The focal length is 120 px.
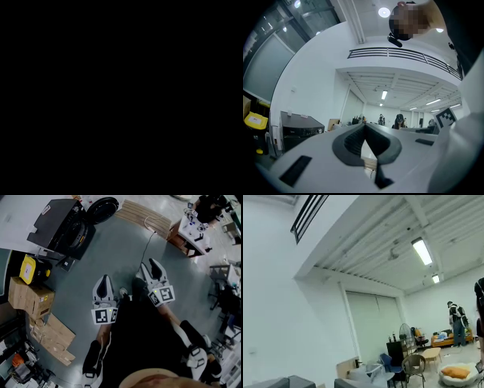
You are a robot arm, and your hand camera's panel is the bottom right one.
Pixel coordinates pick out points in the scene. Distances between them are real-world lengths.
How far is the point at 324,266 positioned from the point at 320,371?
6.267 ft

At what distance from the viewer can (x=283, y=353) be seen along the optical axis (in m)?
1.177

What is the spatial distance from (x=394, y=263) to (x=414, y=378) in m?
2.842

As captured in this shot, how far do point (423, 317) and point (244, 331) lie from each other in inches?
243.28

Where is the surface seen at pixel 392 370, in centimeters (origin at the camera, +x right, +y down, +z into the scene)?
(75.8, 167.0, 246.6)

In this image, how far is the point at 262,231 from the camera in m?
1.695

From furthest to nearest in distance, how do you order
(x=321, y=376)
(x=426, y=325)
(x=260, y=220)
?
(x=426, y=325)
(x=260, y=220)
(x=321, y=376)

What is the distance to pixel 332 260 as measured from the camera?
225.1cm

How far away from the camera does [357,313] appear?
3.077m

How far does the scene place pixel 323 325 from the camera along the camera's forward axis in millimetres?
1914

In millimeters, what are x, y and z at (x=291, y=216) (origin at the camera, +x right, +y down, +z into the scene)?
(-1552, -1970, 2511)

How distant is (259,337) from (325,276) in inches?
65.41

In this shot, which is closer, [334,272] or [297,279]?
[297,279]

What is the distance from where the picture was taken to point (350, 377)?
182.9 cm

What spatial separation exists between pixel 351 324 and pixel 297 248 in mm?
1749

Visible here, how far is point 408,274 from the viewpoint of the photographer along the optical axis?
13.954 ft

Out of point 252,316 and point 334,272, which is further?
point 334,272

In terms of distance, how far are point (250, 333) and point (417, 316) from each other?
6.063 m

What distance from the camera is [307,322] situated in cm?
167.8

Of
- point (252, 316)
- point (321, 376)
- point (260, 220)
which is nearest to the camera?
point (252, 316)

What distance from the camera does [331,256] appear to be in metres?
2.139

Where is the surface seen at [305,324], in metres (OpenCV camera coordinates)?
(-0.860, 0.485, 1.635)

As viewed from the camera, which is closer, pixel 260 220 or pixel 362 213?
pixel 362 213
